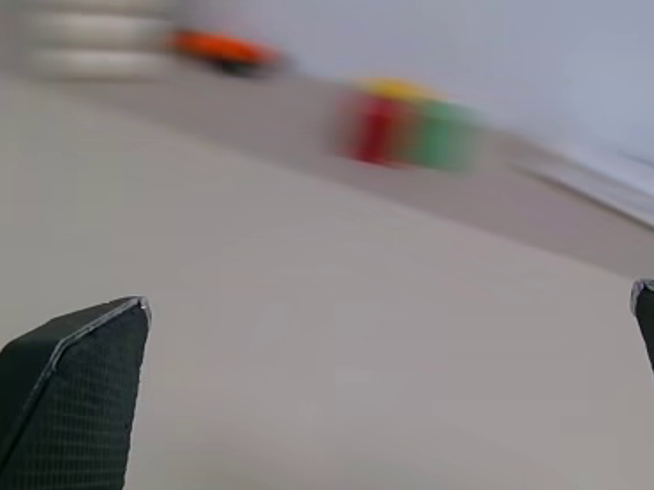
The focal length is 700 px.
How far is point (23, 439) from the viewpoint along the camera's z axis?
0.209 feet

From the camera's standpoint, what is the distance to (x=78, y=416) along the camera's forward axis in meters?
0.075

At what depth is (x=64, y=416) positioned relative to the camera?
0.072 meters

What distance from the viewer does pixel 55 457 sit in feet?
0.227

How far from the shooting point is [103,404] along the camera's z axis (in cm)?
8.3
